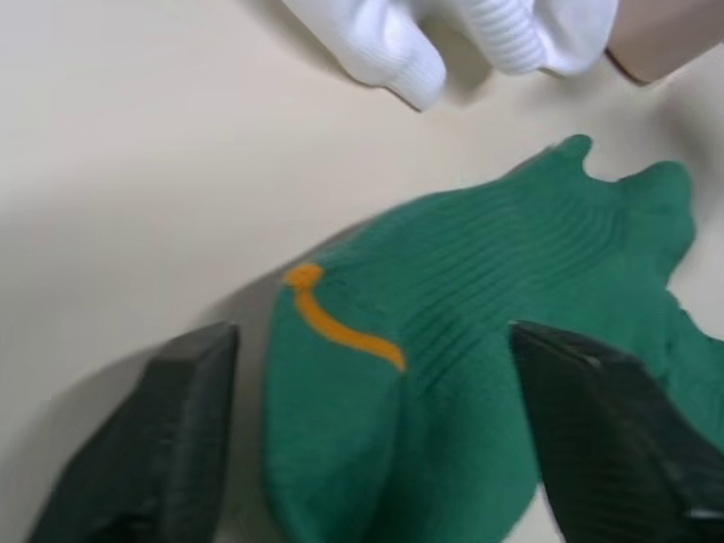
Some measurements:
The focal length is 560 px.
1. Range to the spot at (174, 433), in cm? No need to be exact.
6 cm
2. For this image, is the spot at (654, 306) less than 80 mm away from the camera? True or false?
false
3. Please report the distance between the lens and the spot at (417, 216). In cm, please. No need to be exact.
14 cm
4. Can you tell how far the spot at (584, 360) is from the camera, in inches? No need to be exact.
3 in
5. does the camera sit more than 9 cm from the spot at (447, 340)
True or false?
true
